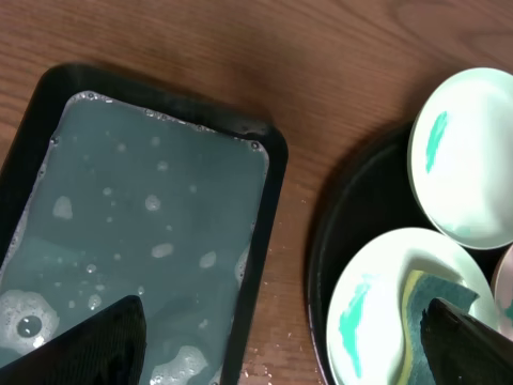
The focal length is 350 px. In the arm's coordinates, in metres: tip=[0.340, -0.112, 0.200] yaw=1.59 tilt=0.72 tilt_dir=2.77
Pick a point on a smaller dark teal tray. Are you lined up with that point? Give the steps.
Smaller dark teal tray: at (268, 214)
Spot straight below the gripper: (204, 279)
Gap right in the picture ~ 0.051 m
Gap up in the picture ~ 0.055 m
Picture right, in the arm's axes = (cos(yaw), sin(yaw)) = (cos(1.59), sin(1.59)) = (-0.019, 1.000)
Picture up, in the arm's axes = (-sin(yaw), cos(yaw)) = (-1.000, -0.019)
Move = gap right * picture right + gap up * picture up = 0.051 * (-0.019, 1.000) + 0.055 * (-1.000, -0.019) = (-0.056, 0.050) m
Goal = tip + move = (0.340, -0.112) + (-0.056, 0.050) = (0.284, -0.062) m
Length of the move = sqrt((-0.056)**2 + 0.050**2) = 0.075 m
Lined up (within 0.02 m)? 0.075 >= 0.02, so no
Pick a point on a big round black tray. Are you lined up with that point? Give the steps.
Big round black tray: at (356, 214)
Spot straight below the gripper: (204, 279)
Gap right in the picture ~ 0.139 m
Gap up in the picture ~ 0.060 m
Picture right, in the arm's axes = (cos(yaw), sin(yaw)) = (cos(1.59), sin(1.59)) = (-0.019, 1.000)
Picture up, in the arm's axes = (-sin(yaw), cos(yaw)) = (-1.000, -0.019)
Move = gap right * picture right + gap up * picture up = 0.139 * (-0.019, 1.000) + 0.060 * (-1.000, -0.019) = (-0.063, 0.138) m
Goal = tip + move = (0.340, -0.112) + (-0.063, 0.138) = (0.277, 0.026) m
Length of the move = sqrt((-0.063)**2 + 0.138**2) = 0.152 m
Lined up (within 0.02 m)? 0.152 >= 0.02, so no
